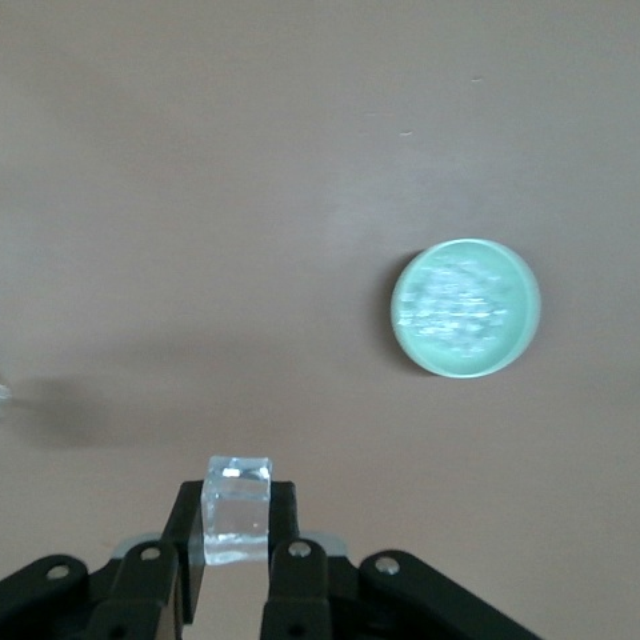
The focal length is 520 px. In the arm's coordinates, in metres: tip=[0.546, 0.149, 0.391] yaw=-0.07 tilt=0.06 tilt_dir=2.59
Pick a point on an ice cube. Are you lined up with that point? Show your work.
Ice cube: pixel (238, 510)
Where the gripper would land: (237, 509)
Error right in the image ~ 0.003 m
Error up in the image ~ 0.010 m
Image right, in the arm's axes = (cos(yaw), sin(yaw)) = (cos(-0.07), sin(-0.07)) = (0.998, -0.070)
Image up, in the arm's axes = (-sin(yaw), cos(yaw)) = (0.070, 0.998)
Move = error right * image right + error up * image up = 0.003 * (0.998, -0.070) + 0.010 * (0.070, 0.998) = (0.004, 0.010) m
New position = tip + move = (0.546, 0.149) + (0.004, 0.010) = (0.550, 0.159) m
Distance to move = sqrt(0.004**2 + 0.010**2) = 0.011 m
Lined up (within 0.02 m)? 0.011 < 0.02, so yes
